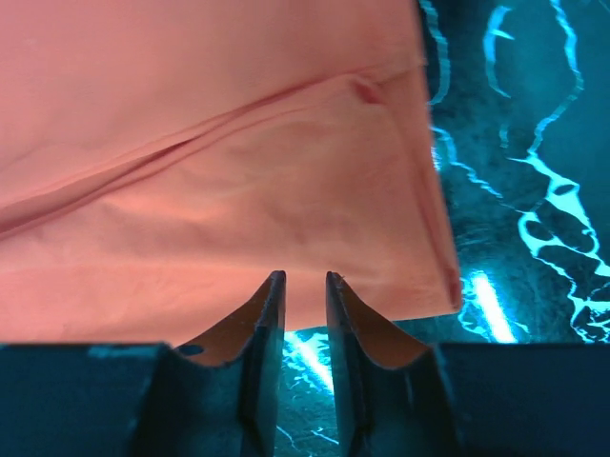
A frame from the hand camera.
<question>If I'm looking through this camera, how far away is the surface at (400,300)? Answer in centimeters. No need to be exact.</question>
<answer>17 cm.</answer>
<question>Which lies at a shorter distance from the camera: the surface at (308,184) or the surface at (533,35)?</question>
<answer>The surface at (533,35).</answer>
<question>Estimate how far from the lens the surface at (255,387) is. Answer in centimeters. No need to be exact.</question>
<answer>8 cm.</answer>
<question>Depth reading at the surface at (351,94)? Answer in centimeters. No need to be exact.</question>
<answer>13 cm.</answer>
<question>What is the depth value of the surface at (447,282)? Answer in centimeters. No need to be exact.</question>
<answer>17 cm.</answer>
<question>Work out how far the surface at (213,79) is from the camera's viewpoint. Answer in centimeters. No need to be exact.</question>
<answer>14 cm.</answer>
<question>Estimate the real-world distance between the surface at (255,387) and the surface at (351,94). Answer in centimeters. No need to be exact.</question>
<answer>10 cm.</answer>
